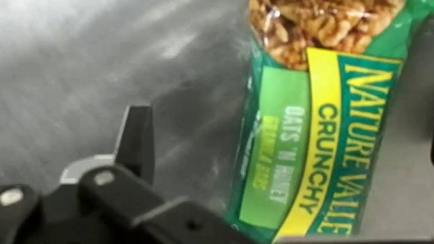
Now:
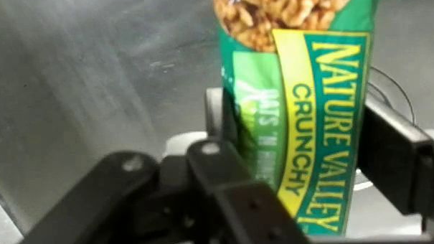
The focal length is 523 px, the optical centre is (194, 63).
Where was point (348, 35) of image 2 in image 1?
moved
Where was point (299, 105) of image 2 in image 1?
moved
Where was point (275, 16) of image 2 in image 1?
moved
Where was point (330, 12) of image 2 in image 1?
moved
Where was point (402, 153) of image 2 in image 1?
on the gripper
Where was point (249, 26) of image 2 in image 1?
moved
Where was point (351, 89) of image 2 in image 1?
moved
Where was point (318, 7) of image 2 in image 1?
moved
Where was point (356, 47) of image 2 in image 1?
moved
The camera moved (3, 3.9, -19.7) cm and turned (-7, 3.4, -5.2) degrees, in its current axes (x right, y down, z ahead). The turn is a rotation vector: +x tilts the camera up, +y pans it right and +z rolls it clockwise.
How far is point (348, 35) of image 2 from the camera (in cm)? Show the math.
Match in image 1: it moved, so can't triangulate
Depth ≈ 13.6 cm
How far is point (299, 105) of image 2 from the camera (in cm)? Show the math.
Match in image 1: it moved, so can't triangulate
Depth ≈ 14.2 cm
